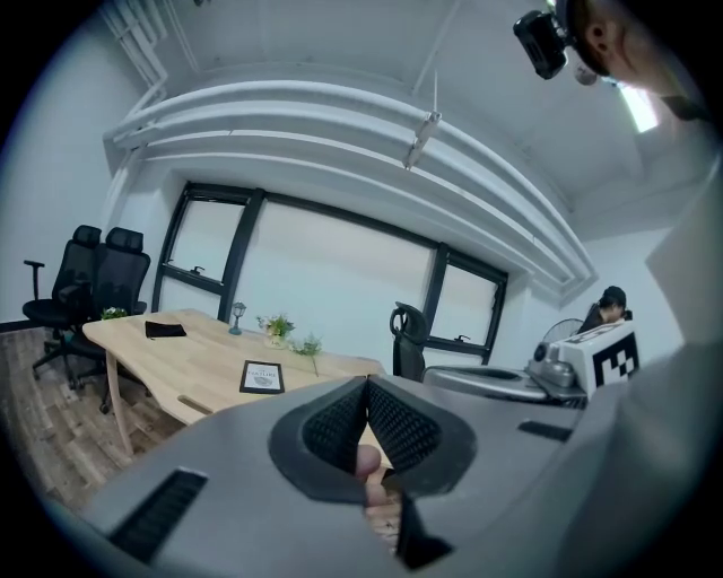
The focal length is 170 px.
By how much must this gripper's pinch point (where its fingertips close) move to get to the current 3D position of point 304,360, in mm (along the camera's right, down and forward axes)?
(-314, 303, 684)

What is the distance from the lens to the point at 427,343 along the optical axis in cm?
141.5

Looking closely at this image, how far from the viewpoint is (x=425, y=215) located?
1104 millimetres

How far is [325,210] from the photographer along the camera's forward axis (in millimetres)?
1278

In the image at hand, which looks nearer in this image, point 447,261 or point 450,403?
point 450,403

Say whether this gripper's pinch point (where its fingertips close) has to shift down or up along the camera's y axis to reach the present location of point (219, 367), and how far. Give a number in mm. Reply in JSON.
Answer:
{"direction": "down", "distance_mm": 232}

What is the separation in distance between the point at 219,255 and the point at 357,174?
129.9 centimetres

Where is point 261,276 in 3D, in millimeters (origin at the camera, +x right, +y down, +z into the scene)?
(-840, -116, 1249)

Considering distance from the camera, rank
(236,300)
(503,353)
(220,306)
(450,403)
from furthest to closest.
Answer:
(503,353) > (236,300) > (220,306) > (450,403)

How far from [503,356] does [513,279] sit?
2.628ft

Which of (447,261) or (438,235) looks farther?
(447,261)

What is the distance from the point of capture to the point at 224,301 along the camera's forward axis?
111.1 cm

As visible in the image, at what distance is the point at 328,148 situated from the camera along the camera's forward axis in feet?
2.958

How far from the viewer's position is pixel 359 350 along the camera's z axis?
4.507ft

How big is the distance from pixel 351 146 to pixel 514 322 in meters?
2.027

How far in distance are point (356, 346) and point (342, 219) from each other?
106.0 centimetres

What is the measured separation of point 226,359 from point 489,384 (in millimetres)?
820

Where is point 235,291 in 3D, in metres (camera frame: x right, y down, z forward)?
(-1.070, 0.012, 1.204)

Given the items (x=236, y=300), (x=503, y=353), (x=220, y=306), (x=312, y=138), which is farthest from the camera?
(x=503, y=353)

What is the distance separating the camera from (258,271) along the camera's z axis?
48.94 inches

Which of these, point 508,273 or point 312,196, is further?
point 508,273

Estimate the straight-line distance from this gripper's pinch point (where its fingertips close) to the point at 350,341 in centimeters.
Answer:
131.1

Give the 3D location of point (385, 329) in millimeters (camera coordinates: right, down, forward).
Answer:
(175, 330, 1411)

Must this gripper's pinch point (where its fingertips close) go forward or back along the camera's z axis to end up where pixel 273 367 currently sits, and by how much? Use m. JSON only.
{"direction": "forward", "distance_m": 0.515}

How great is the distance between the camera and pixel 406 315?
2.485ft

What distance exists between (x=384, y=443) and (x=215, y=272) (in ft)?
5.613

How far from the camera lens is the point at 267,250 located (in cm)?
125.4
